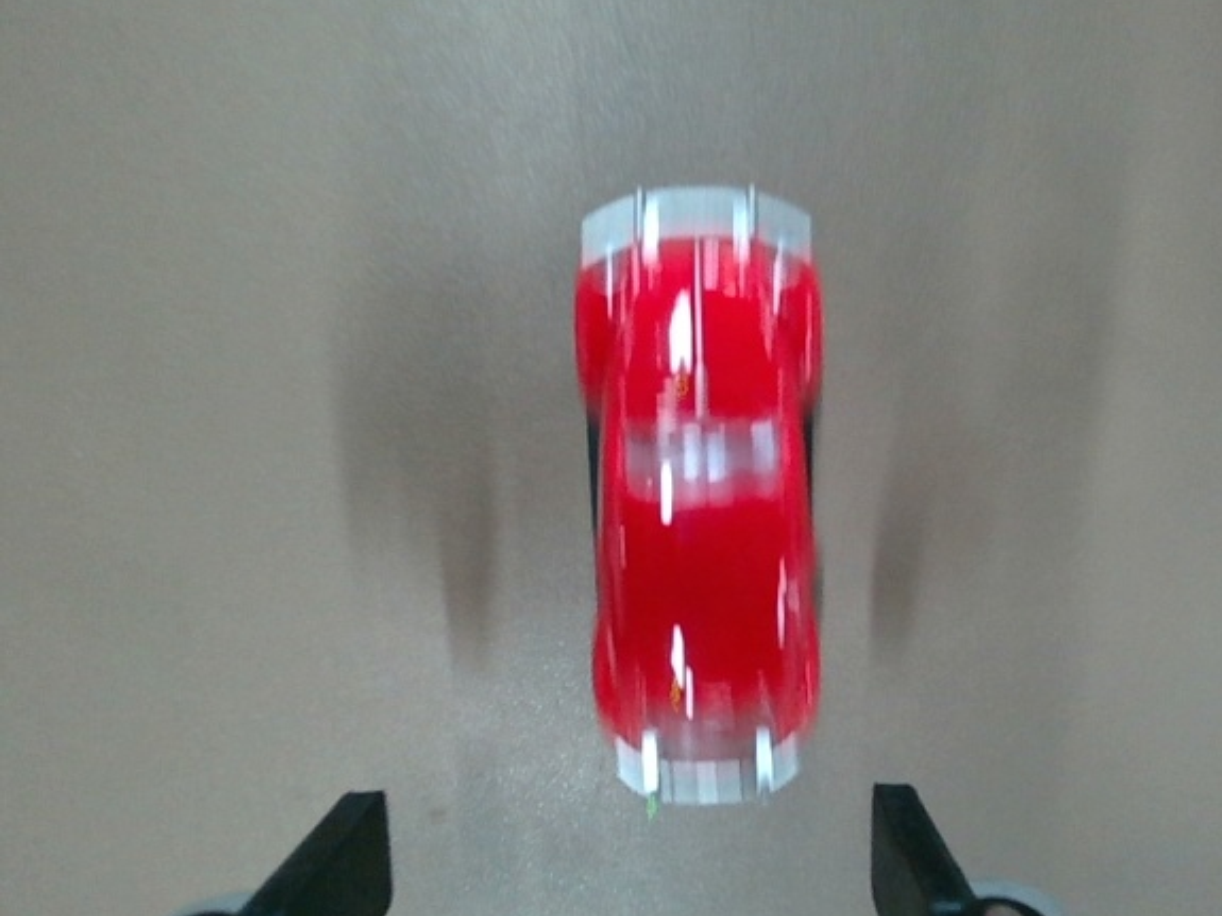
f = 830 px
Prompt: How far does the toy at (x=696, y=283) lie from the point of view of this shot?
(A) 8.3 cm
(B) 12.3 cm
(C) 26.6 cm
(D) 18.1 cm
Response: B

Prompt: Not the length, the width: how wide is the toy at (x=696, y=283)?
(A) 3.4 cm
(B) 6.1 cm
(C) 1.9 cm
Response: A

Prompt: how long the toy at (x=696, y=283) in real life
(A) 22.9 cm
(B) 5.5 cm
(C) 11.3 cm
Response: C

